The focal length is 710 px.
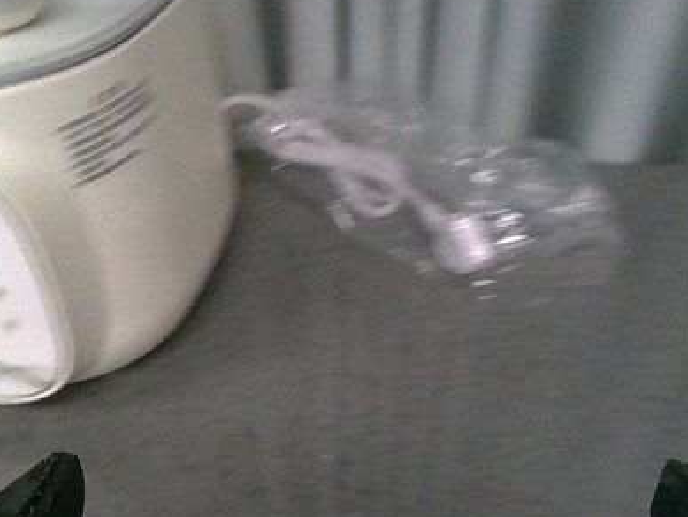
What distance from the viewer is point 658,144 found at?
1.764 feet

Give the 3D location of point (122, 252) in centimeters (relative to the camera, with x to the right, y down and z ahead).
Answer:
(-9.4, -0.3, 29.5)

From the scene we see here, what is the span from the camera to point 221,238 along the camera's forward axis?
0.397m

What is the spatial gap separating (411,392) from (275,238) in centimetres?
15.8

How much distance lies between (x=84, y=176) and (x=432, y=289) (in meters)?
0.217

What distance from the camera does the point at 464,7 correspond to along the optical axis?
1.520 ft

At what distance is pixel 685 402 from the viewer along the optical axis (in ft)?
1.126

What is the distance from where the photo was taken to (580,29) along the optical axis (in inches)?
19.58

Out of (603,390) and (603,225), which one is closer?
(603,390)

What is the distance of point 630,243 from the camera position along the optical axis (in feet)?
1.486

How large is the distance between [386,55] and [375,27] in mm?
21

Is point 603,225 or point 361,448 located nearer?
point 361,448

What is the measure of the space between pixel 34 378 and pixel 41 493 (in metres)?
0.241

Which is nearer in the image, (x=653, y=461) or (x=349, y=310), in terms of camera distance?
(x=653, y=461)

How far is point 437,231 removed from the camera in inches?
16.83

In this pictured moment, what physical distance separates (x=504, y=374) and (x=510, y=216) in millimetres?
100

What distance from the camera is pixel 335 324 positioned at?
0.391 meters

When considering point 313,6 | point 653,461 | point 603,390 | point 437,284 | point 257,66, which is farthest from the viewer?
point 257,66

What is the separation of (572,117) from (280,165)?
21.7 cm

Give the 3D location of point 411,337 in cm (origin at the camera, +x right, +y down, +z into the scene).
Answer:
(3.6, 4.3, 38.2)

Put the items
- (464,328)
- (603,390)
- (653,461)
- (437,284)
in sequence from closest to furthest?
(653,461)
(603,390)
(464,328)
(437,284)

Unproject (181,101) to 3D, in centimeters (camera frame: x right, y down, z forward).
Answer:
(-7.2, -6.9, 31.5)

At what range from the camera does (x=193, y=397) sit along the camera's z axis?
1.138 feet
